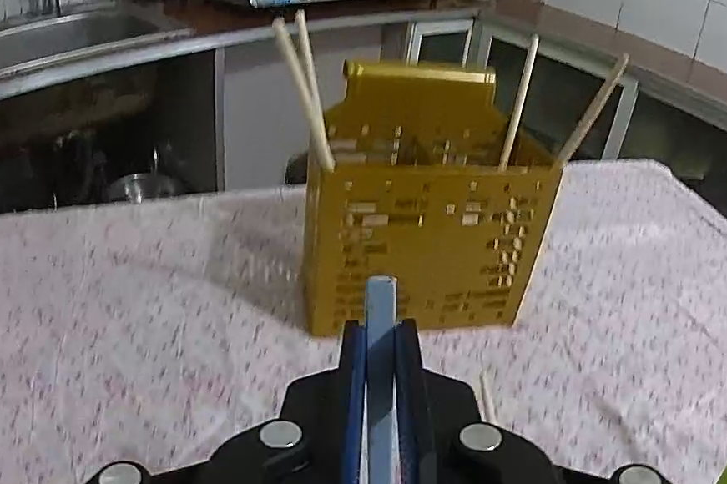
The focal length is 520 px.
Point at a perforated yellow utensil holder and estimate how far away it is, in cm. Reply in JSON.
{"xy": [418, 204], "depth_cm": 29.8}
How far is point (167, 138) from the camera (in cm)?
122.0
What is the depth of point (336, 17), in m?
1.12
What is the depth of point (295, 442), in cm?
7.6
